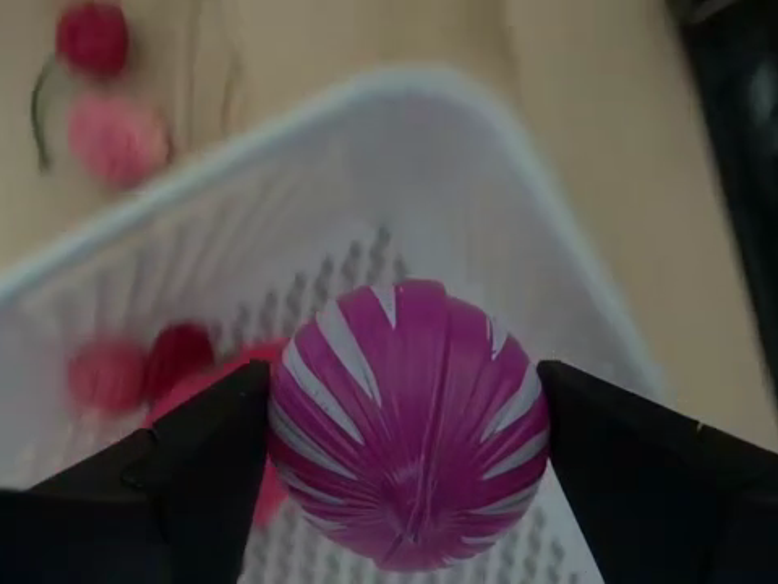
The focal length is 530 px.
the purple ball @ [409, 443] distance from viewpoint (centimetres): 9
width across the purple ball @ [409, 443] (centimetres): 5
